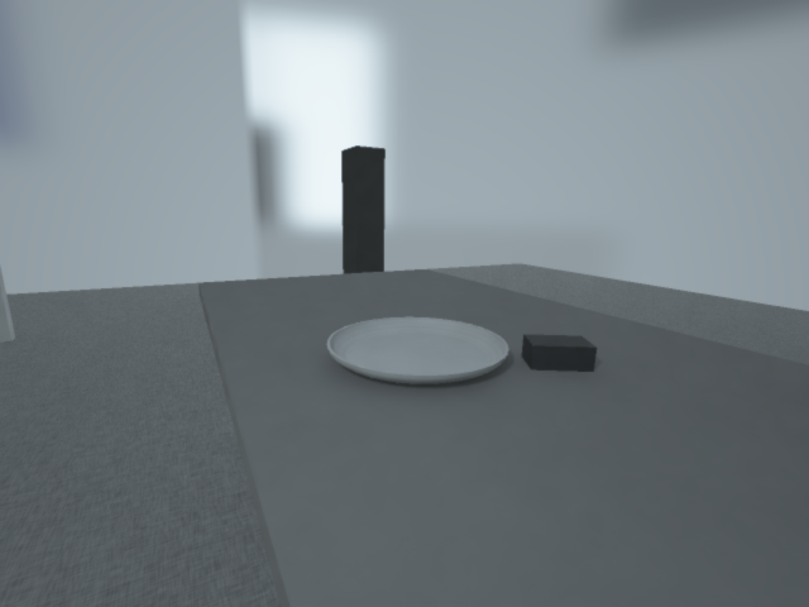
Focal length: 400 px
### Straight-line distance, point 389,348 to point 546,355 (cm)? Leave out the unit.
17.4

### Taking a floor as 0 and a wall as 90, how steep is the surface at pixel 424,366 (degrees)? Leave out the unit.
0

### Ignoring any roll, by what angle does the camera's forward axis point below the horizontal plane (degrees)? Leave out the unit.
13

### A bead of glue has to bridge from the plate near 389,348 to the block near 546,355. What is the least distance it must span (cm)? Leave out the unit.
2.0

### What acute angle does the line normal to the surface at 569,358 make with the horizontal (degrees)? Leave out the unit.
0

